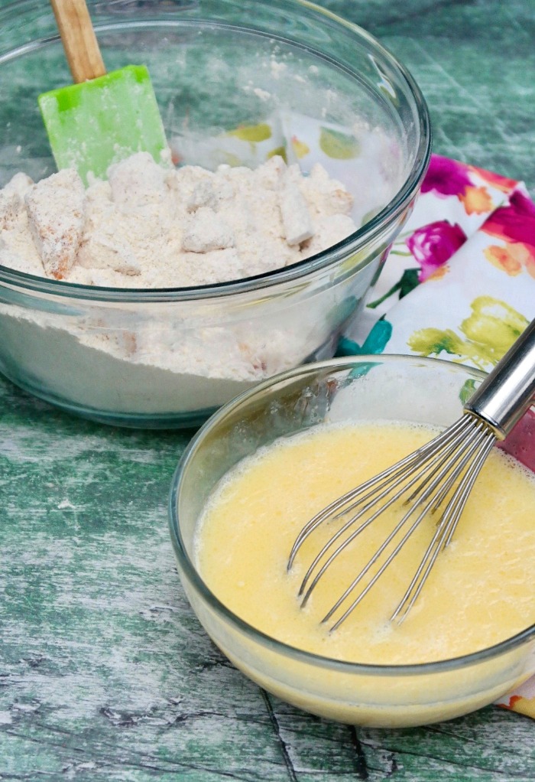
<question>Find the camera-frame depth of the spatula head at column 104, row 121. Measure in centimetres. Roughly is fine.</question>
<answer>It's about 73 centimetres away.</answer>
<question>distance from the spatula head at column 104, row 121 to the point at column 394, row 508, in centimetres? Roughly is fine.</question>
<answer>Somewhere around 27 centimetres.</answer>
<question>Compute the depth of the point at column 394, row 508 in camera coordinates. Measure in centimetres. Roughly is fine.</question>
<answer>Its depth is about 58 centimetres.</answer>
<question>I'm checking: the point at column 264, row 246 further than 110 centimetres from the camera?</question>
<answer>No.</answer>
